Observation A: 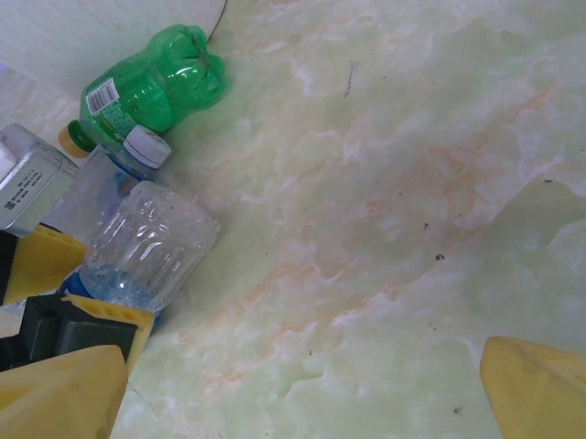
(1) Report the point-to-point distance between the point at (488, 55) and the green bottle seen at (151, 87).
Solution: About 0.226 m.
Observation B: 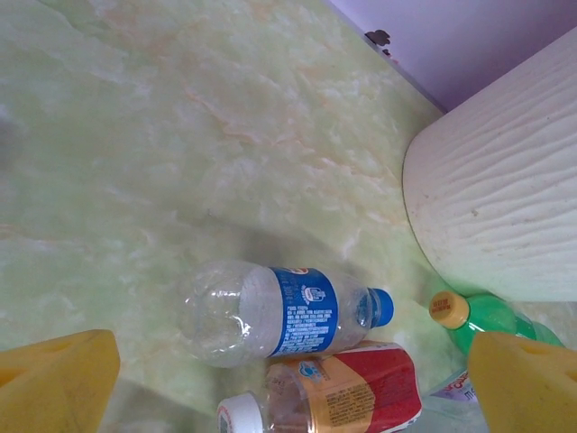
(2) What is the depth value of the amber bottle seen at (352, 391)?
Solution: 0.214 m, roughly.
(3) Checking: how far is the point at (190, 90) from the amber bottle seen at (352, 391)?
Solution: 0.246 m or so.
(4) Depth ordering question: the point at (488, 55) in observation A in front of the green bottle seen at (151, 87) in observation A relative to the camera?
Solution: Yep.
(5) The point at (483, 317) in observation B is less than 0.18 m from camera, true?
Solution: Nope.
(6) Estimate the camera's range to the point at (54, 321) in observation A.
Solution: It's roughly 0.155 m from the lens.
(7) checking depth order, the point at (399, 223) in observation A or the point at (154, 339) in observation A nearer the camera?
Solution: The nearer one is the point at (399, 223) in observation A.
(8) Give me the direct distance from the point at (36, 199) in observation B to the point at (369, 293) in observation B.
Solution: Best guess: 0.221 m.
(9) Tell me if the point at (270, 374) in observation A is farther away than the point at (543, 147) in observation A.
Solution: Yep.
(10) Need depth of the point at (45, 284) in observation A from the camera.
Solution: 0.227 m.
